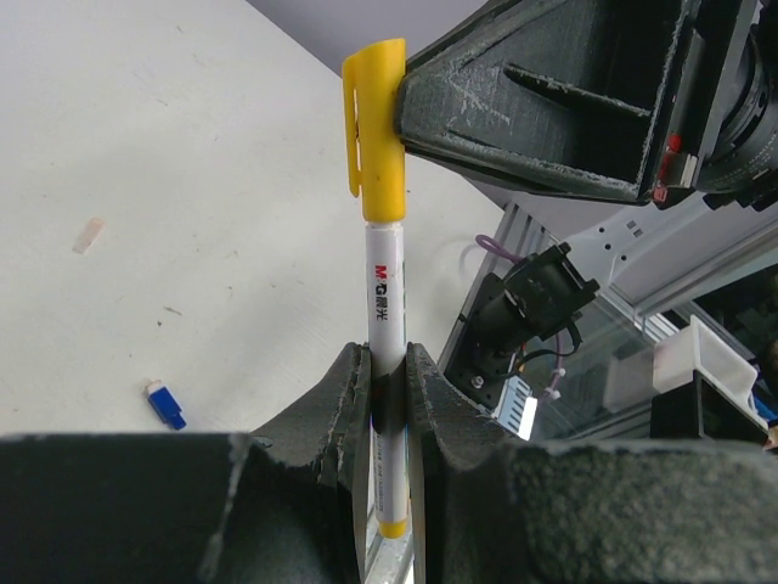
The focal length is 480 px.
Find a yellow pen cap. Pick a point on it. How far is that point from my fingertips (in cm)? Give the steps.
Where the fingertips would meet: pixel (389, 354), depth ≈ 14.9 cm
Yellow pen cap: pixel (373, 72), depth ≈ 10.9 cm
Forward = object depth - fingertip depth = 10.9 - 14.9 = -4.0 cm
Right of the fingertips ≈ -0.4 cm
Down from the fingertips ≈ -6.9 cm
Distance = √(forward² + right² + down²) = √((-4.0)² + (-0.4)² + (-6.9)²) = 8.0 cm
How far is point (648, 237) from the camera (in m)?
0.453
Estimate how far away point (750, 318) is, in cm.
251.6
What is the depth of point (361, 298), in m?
0.515
